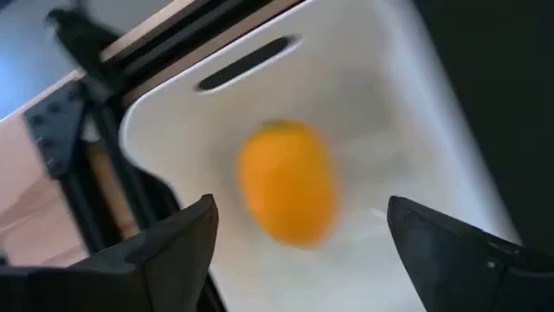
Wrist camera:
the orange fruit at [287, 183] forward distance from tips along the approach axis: 5.1 cm
